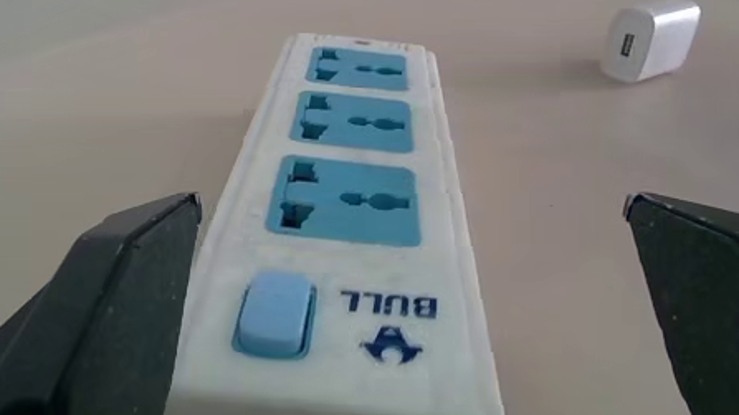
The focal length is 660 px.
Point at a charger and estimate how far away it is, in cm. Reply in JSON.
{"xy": [650, 40], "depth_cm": 29.9}
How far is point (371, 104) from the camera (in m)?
0.18
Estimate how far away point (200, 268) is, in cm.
11.3
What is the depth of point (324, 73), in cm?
20.5
